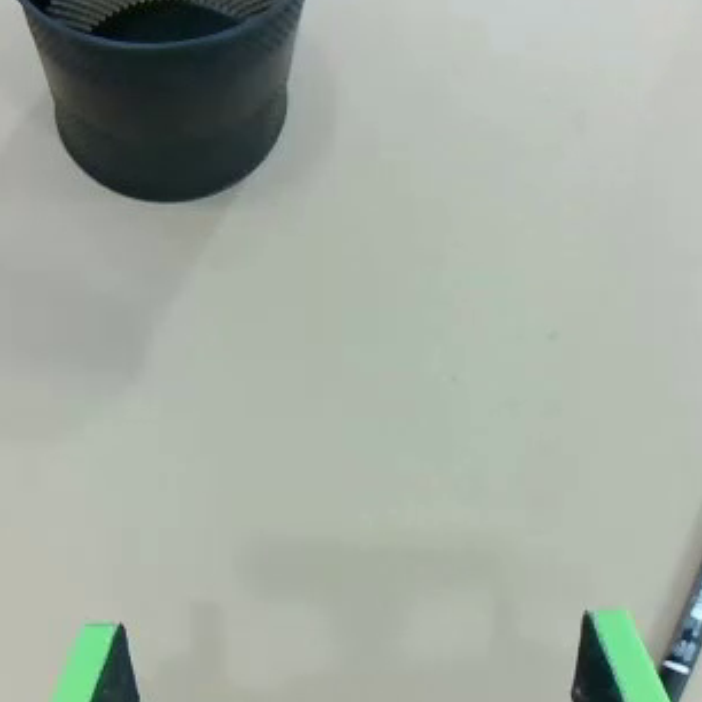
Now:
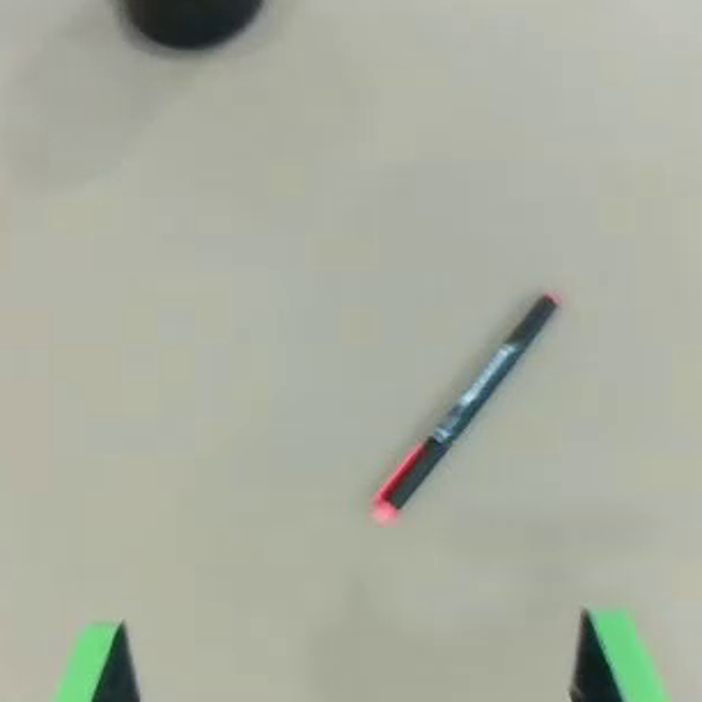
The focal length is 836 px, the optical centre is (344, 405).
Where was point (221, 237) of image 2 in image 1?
[320, 474]
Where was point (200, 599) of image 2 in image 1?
out of view
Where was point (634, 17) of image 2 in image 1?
out of view
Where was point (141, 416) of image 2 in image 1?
out of view
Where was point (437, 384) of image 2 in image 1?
[650, 605]
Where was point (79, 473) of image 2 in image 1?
out of view
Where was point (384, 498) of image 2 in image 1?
out of view
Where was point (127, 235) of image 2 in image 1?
[171, 497]
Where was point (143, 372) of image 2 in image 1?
[251, 701]
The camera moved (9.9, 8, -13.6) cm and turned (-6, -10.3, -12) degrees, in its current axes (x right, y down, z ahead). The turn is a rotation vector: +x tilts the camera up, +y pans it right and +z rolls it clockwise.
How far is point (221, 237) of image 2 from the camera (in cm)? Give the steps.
Match in image 1: (320, 474)
Lens distortion: small
Corrected for the turn = (320, 474) rotated by (6, 10.3, 12) degrees = (465, 396)
Shift in x = 465 - 221 = 244 px
Pixels from centre = 465 - 344 = 121 px
Depth = (focal length · move right - pixels from centre · move ahead) / shift = (836 · 9.9 - 121 · (-13.6)) / 244 = (8276.4 - (-1645.6)) / 244 = 9922 / 244 = 40.7 cm
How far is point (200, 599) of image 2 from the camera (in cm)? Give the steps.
Match in image 1: out of view, so can't triangulate
Depth ≈ 39.8 cm
